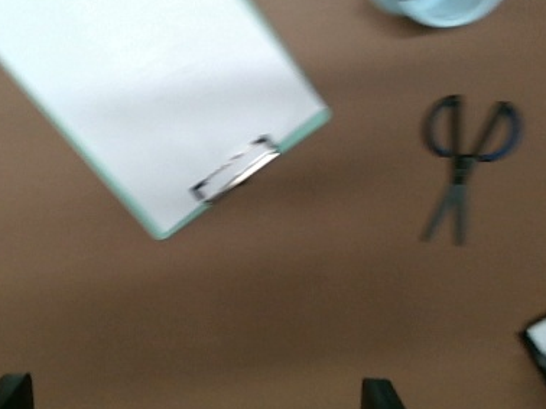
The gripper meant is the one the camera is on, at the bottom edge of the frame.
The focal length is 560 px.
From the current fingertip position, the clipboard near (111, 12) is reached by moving 10.6 centimeters left, 18.3 centimeters up and 38.7 centimeters forward.
